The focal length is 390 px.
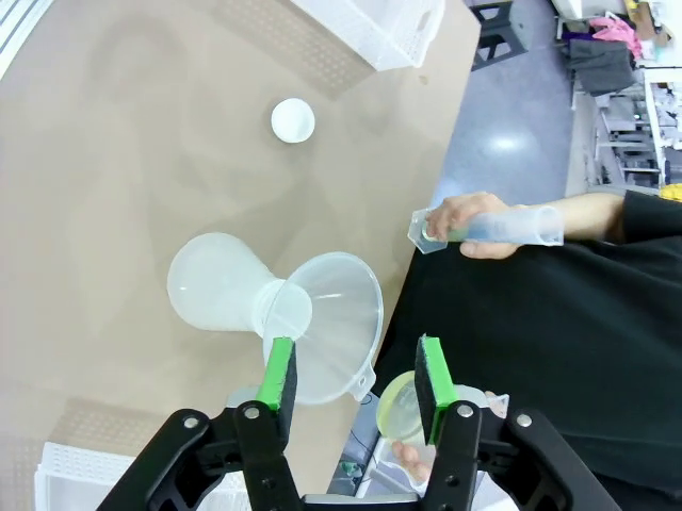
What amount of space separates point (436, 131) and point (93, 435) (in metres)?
0.65

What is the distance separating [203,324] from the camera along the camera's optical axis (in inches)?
15.72

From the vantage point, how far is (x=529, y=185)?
275.0 cm

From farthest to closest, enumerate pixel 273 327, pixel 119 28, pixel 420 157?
pixel 420 157 > pixel 119 28 > pixel 273 327

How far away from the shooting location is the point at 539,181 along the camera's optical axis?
288.0 centimetres

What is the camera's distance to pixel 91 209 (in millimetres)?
317

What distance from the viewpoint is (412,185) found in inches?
23.06

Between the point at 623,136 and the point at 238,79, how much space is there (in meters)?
5.62

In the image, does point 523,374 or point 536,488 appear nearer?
point 536,488

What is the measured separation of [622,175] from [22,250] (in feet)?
21.79

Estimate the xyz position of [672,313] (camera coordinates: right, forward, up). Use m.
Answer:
(0.382, 0.327, -0.060)

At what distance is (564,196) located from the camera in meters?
3.26

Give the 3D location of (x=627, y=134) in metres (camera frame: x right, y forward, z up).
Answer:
(3.862, 4.044, 1.737)

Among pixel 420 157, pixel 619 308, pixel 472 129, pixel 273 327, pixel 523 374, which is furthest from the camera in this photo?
pixel 472 129

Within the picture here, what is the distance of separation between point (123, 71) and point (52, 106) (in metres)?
0.08

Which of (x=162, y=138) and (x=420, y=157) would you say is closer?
(x=162, y=138)

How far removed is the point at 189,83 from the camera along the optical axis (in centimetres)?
35.9

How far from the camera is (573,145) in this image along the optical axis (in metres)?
3.37

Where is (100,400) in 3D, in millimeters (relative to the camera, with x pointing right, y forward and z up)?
(-258, 335, -148)

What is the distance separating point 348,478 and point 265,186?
3.953ft

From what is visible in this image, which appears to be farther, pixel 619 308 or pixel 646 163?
pixel 646 163

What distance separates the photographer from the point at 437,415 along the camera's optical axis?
106mm

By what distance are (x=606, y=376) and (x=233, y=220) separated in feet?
1.54
